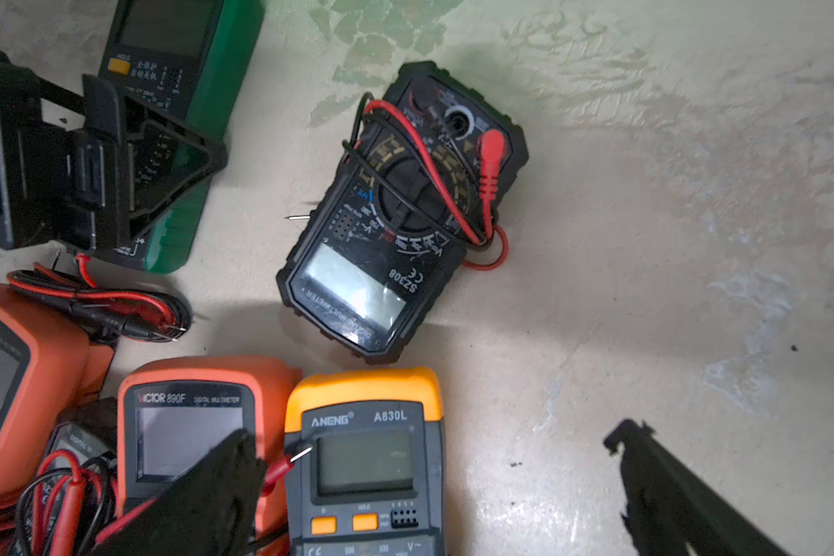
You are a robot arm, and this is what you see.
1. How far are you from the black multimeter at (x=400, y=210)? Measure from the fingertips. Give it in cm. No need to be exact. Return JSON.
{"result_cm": 9}
